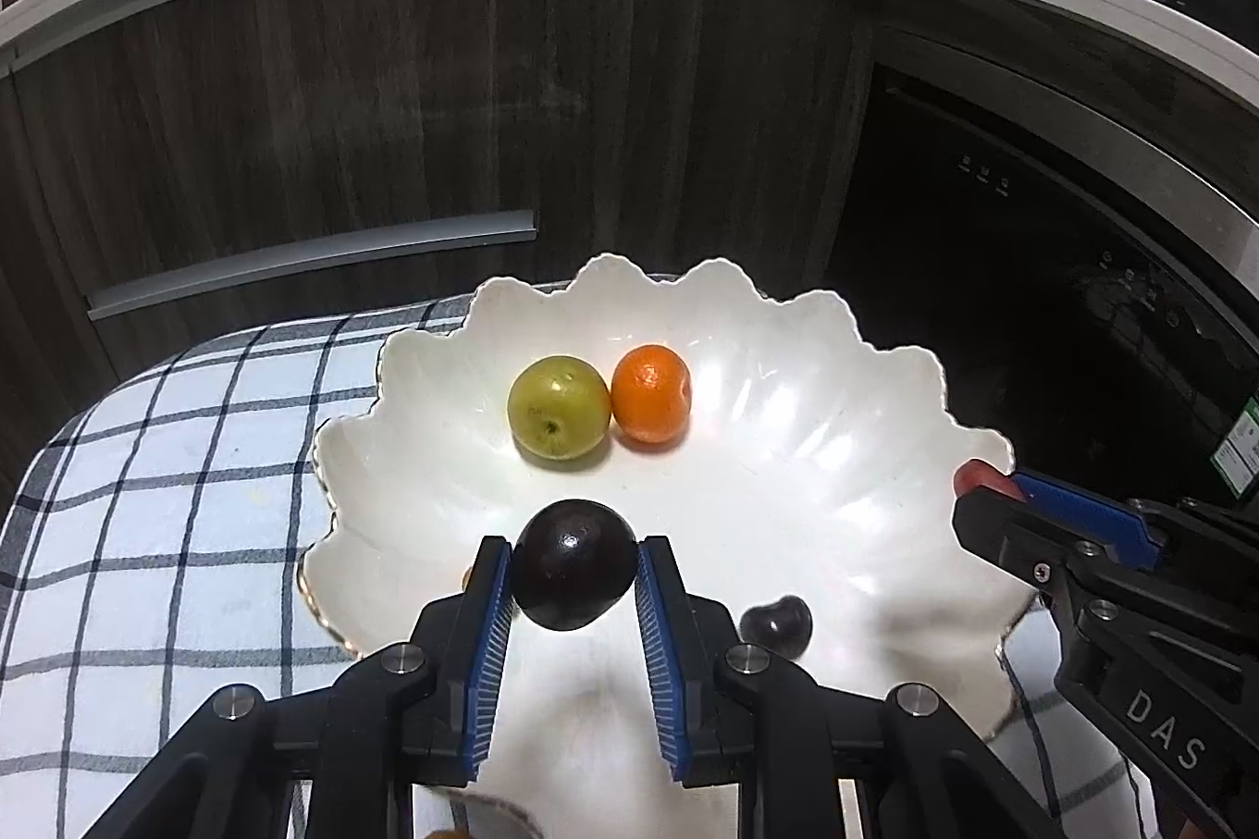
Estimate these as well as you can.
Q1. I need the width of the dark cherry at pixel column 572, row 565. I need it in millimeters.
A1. About 28 mm.

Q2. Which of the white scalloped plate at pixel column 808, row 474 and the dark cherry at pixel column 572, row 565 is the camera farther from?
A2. The white scalloped plate.

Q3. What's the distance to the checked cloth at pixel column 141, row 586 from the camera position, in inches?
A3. About 8.1 in.

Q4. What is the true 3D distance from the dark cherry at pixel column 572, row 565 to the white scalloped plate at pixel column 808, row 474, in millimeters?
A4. About 198 mm.

